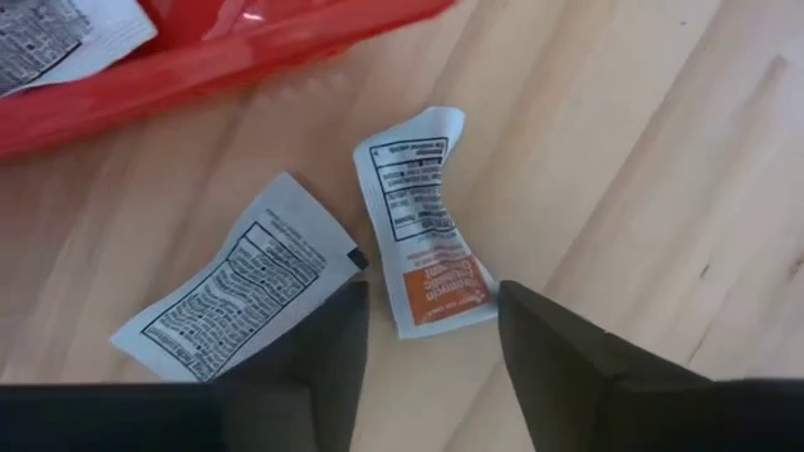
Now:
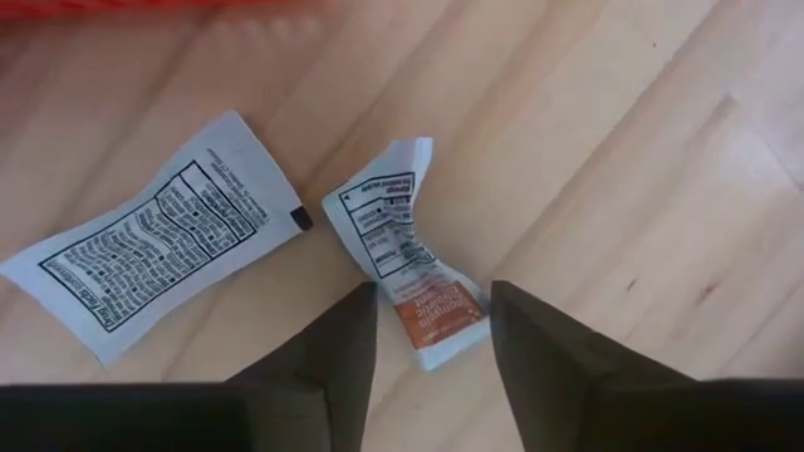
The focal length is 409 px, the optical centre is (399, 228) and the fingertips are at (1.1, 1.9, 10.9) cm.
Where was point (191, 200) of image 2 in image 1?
[258, 257]
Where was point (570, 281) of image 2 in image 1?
[635, 278]
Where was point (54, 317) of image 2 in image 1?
[160, 376]
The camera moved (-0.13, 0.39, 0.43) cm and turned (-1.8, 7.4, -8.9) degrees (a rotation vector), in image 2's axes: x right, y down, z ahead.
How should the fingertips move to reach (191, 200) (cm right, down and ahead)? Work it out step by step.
Match in image 1: (258, 257)
Lens distortion: small
With the camera's turn undone = (258, 257) rotated by (1.8, -7.4, 8.9) degrees = (194, 218)
Shift in y = 218 − 200 = 18 px
Pixels from centre = 218 − 228 = -10 px
Depth = (focal length × move down − pixels from centre × move ahead) ÷ shift = (409 × 0.39 − (-10) × 0.43) ÷ 18 = (159.51 − (-4.3)) ÷ 18 = 163.81 ÷ 18 = 9.1 cm
Right of the camera = (x − centre x) × depth ÷ focal length = (191 − 399) × 9.1 ÷ 409 = -4.6 cm
Down from the camera = (y − centre y) × depth ÷ focal length = (200 − 228) × 9.1 ÷ 409 = -0.6 cm
Offset = (right, down, depth) − fingertips = (-4.6, -0.6, 9.1) − (1.1, 1.9, 10.9) = (-5.7, -2.5, -1.8) cm
Between the fingers? no
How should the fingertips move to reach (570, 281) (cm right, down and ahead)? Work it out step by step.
Match in image 1: (635, 278)
Lens distortion: small
With the camera's turn undone = (635, 278) rotated by (1.8, -7.4, 8.9) degrees = (560, 292)
Shift in y = 292 − 281 = 11 px
Pixels from centre = 292 − 228 = 64 px
Depth = (focal length × move down − pixels from centre × move ahead) ÷ shift = (409 × 0.39 − 64 × 0.43) ÷ 11 = (159.51 − 27.52) ÷ 11 = 131.99 ÷ 11 = 12.0 cm
Right of the camera = (x − centre x) × depth ÷ focal length = (570 − 399) × 12.0 ÷ 409 = 5.0 cm
Down from the camera = (y − centre y) × depth ÷ focal length = (281 − 228) × 12.0 ÷ 409 = 1.6 cm
Offset = (right, down, depth) − fingertips = (5.0, 1.6, 12.0) − (1.1, 1.9, 10.9) = (3.9, -0.3, 1.1) cm
Between the fingers? maybe
